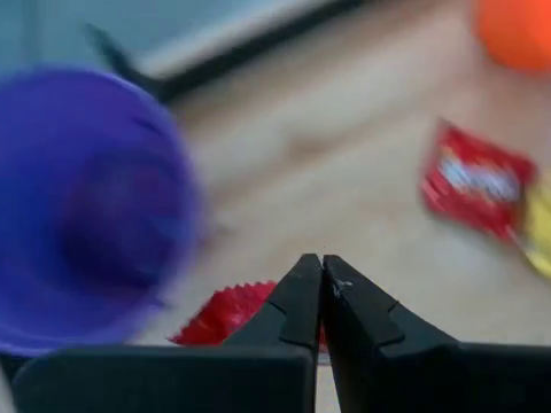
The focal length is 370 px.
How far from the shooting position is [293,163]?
30.1 centimetres

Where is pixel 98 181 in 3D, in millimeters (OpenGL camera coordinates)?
(-136, 19, -289)

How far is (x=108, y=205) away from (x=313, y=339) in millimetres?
268

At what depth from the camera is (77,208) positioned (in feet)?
0.943

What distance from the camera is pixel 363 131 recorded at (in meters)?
0.301

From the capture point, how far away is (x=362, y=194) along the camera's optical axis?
0.296 meters

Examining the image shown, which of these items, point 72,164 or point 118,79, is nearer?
point 118,79

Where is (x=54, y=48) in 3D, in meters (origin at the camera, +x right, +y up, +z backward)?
(-0.186, 0.133, -0.318)

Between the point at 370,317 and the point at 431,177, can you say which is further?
the point at 431,177

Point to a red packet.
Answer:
[220, 317]

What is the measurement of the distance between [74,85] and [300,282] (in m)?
0.199

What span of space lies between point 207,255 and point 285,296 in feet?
0.745

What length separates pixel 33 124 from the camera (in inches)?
9.03

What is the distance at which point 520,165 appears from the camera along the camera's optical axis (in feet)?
0.932

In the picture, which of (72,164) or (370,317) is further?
(72,164)

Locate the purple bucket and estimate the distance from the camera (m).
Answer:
[53,205], 0.268 m

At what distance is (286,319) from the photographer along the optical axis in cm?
6.7

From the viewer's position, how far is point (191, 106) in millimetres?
309

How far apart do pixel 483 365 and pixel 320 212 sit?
26.2 cm
